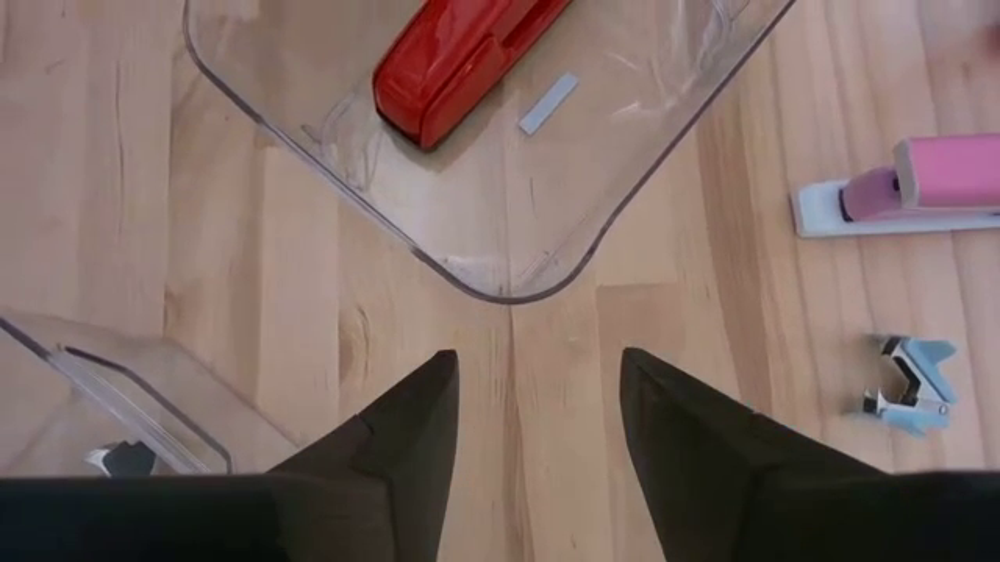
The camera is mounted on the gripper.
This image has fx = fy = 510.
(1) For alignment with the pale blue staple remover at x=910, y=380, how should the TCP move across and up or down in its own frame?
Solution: right: 0.207 m, down: 0.084 m
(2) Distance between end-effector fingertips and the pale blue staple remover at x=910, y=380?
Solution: 0.260 m
